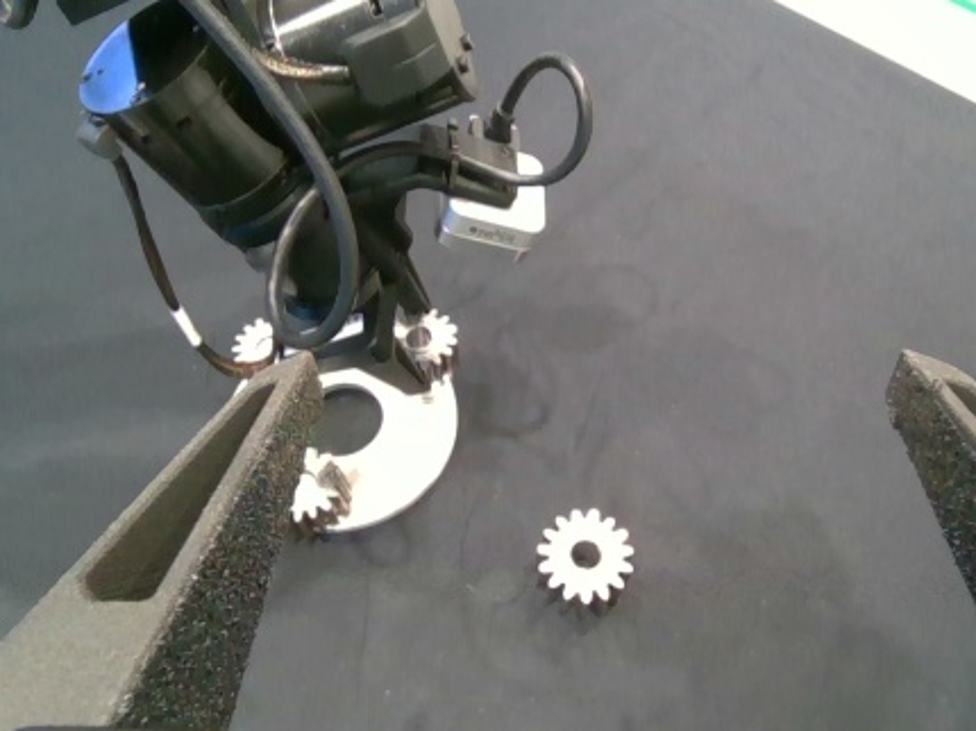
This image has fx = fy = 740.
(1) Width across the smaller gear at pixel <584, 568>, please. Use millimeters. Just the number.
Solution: 49
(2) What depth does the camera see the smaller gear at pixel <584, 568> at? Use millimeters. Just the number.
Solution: 392
